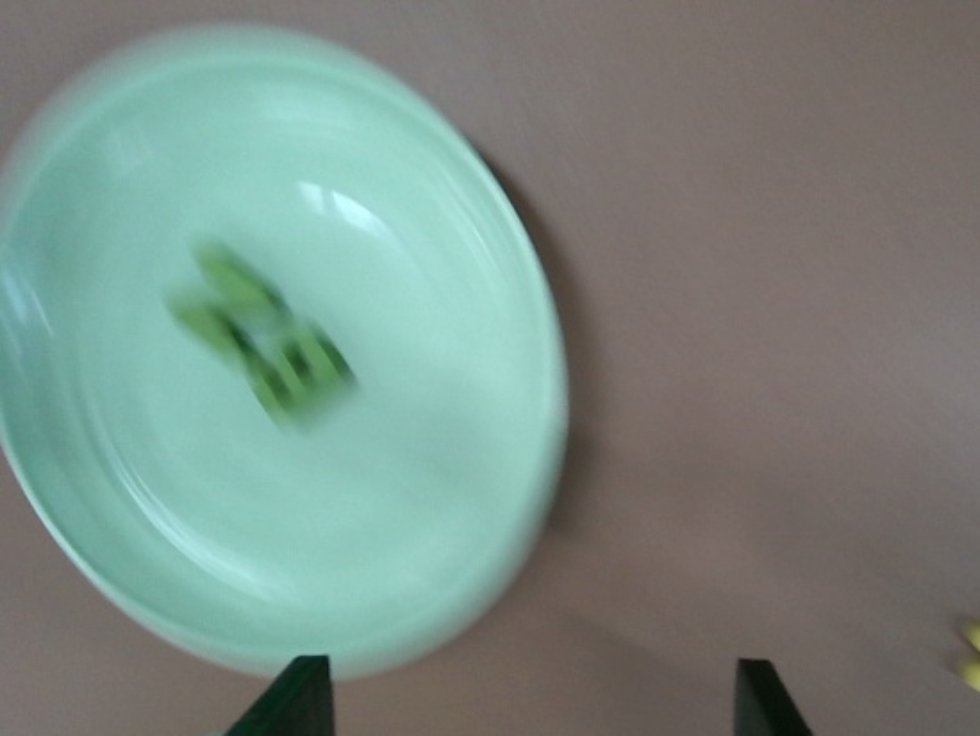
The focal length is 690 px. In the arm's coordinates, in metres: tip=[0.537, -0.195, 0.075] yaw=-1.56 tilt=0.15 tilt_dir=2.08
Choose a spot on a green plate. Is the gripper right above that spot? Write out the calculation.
Green plate: at (354, 527)
Going straight down, the gripper lands at: (579, 574)
Error right in the picture ≈ -0.080 m
Error up in the picture ≈ 0.017 m
Picture right, in the arm's axes = (cos(yaw), sin(yaw)) = (cos(-1.56), sin(-1.56)) = (0.011, -1.000)
Picture up, in the arm's axes = (-sin(yaw), cos(yaw)) = (1.000, 0.011)
Move = error right × picture right + error up × picture up = -0.080 × (0.011, -1.000) + 0.017 × (1.000, 0.011) = (0.016, 0.080) m
Target = tip + move = (0.537, -0.195) + (0.016, 0.080) = (0.553, -0.115) m
Length of the move = √(0.016² + 0.080²) = 0.082 m
Lined up (within 0.02 m)? 0.082 ≥ 0.02, so no
